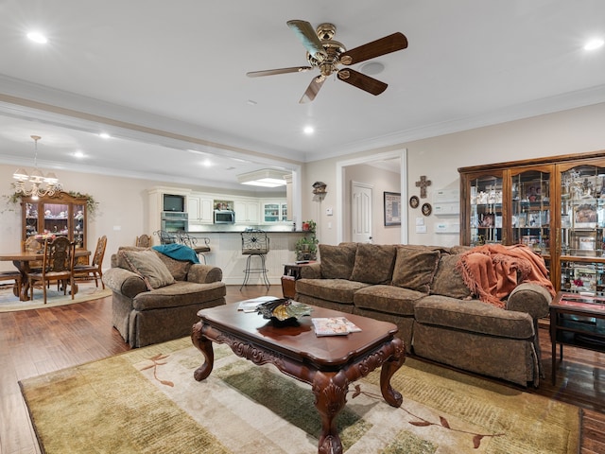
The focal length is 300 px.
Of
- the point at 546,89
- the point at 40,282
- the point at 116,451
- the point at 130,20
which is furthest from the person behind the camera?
the point at 40,282

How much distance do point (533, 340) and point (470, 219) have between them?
215 cm

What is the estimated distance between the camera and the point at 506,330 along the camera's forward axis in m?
2.14

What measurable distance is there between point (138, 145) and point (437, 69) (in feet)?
15.9

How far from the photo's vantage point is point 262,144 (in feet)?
17.9

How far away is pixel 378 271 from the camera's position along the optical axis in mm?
3393

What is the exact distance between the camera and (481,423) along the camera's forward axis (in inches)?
67.2

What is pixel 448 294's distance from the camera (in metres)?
2.80

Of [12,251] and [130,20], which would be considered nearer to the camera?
[130,20]

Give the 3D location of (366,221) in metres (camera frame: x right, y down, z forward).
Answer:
(1.37, -0.11, 6.49)

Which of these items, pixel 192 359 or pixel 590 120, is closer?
pixel 192 359

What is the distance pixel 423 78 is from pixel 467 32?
755mm

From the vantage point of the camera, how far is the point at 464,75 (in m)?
3.06

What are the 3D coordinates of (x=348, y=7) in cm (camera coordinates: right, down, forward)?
(32, -154, 212)

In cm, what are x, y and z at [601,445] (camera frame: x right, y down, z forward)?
(153, 111, 154)

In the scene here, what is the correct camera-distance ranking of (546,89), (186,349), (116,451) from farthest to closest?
(546,89) > (186,349) > (116,451)

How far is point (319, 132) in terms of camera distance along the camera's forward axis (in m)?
4.92

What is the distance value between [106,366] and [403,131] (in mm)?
4794

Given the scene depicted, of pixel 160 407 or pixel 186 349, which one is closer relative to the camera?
pixel 160 407

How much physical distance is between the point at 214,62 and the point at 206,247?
3640 millimetres

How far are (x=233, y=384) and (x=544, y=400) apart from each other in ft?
6.74

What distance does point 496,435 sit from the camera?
5.26 feet

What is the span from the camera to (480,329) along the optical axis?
2248 millimetres
